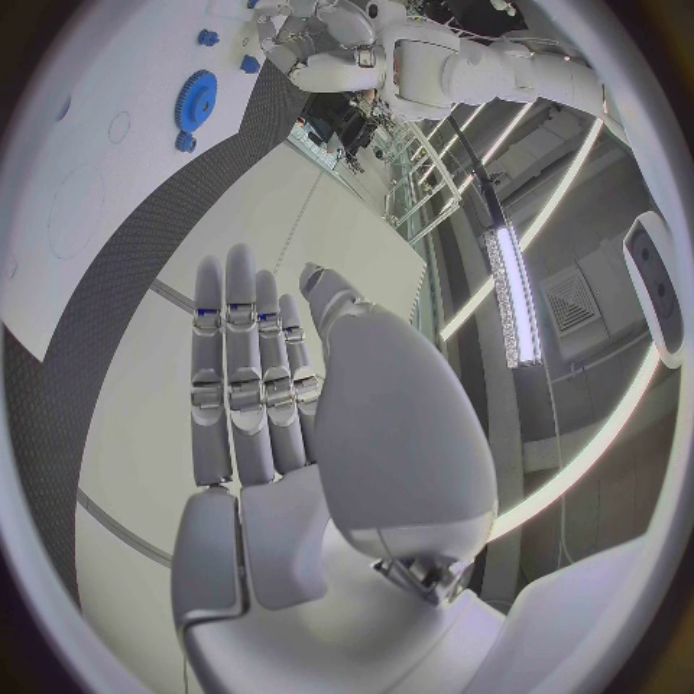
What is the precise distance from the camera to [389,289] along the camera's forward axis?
131.2 centimetres

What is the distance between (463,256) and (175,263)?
10.249 ft

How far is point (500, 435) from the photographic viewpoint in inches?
59.63

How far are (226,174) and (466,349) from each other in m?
2.50

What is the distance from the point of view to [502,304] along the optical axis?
47.4 cm

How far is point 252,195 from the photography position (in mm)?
966

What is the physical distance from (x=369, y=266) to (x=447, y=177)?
0.78m

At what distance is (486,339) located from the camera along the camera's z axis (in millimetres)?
1886

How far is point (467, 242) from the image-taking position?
7.667ft

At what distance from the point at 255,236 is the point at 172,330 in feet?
2.05

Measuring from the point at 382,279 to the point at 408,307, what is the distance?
283 mm

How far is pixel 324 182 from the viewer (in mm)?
1069

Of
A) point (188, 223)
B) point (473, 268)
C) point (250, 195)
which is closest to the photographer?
point (188, 223)

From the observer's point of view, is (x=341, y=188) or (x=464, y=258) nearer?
(x=341, y=188)

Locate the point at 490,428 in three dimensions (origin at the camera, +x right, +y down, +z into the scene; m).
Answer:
(1.552, 0.683, 1.618)

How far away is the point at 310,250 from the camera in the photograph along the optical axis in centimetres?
114.7

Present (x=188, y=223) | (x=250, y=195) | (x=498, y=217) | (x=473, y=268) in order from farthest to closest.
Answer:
(x=473, y=268), (x=250, y=195), (x=498, y=217), (x=188, y=223)

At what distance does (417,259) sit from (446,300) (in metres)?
1.45

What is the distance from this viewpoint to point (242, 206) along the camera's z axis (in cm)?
95.7

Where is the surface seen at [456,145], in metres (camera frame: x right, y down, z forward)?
(2.166, -3.041, 2.559)

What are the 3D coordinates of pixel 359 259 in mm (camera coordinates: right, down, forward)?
(117, -448, 1211)

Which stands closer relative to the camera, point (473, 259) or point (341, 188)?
point (341, 188)

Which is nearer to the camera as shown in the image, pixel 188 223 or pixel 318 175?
pixel 188 223
